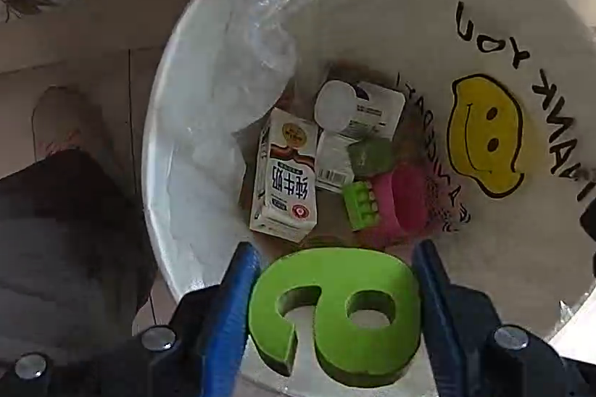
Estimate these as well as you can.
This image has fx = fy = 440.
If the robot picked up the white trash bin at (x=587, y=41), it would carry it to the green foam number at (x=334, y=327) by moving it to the left in the frame.
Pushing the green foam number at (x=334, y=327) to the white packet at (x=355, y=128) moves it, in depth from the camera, farther
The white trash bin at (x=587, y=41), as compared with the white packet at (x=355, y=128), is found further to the right in the image.
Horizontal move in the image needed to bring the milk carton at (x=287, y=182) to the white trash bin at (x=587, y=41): right.
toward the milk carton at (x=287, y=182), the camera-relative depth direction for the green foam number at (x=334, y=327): farther
